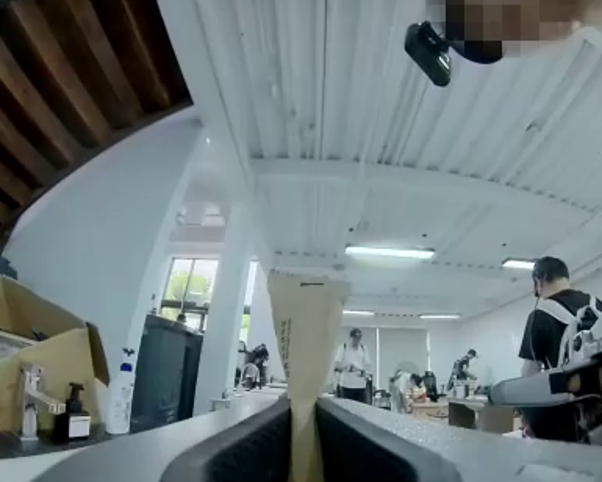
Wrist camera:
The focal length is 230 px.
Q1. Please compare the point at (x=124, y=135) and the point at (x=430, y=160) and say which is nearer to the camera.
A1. The point at (x=124, y=135).

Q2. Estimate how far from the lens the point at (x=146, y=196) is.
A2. Approximately 1.36 m.

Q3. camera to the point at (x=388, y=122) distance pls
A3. Approximately 1.85 m.

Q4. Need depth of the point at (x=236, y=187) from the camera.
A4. Approximately 2.26 m.

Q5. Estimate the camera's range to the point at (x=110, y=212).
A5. Approximately 1.32 m.

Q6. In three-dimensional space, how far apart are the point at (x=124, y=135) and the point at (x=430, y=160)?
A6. Approximately 2.62 m.

